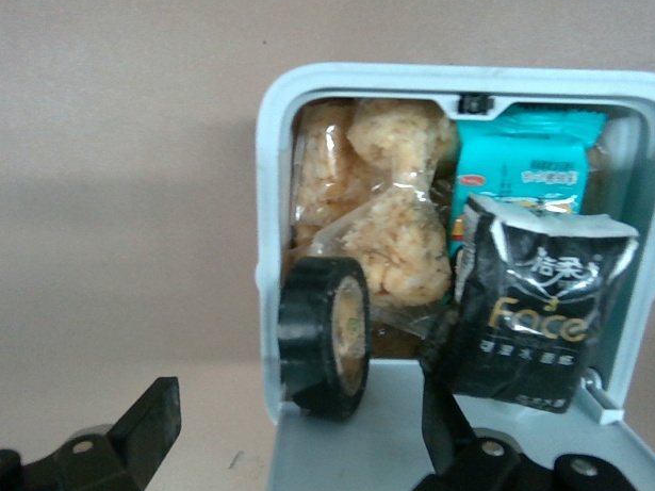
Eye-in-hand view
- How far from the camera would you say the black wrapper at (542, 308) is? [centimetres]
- 14.3 cm, roughly.
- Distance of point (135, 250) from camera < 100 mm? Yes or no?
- no
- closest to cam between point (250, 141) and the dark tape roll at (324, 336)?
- Looks like the dark tape roll at (324, 336).
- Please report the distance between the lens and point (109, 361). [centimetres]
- About 29.8 cm from the camera.
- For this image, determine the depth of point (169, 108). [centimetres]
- Around 25.4 cm.
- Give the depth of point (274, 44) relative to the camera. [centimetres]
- 24.5 cm or so.
